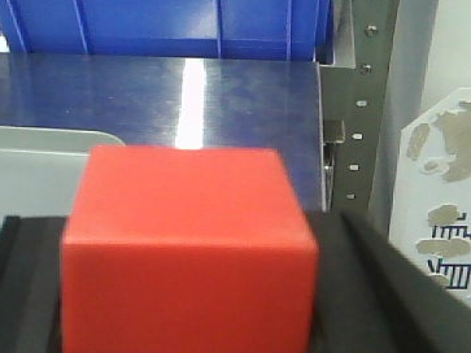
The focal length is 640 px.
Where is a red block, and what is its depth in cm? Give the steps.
Position in the image: (188, 267)
Edge pixels: (62, 281), (314, 281)
Span in the image = 314 − 62 = 252 px
Actual span ≈ 3.2 cm
Depth = focal length × actual span / span in the image = 640 × 3.2 / 252 = 8.1 cm
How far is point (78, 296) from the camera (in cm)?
8.2
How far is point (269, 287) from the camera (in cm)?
8.4
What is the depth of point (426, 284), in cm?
8.9
